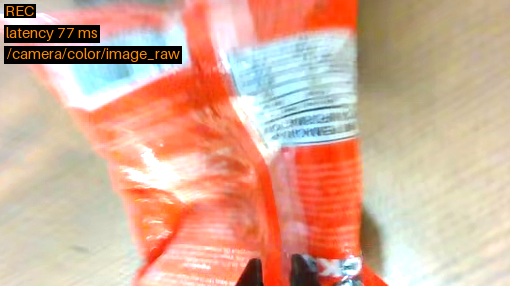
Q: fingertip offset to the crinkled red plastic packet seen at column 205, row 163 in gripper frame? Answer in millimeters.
left 26 mm, then up 22 mm, then forward 43 mm
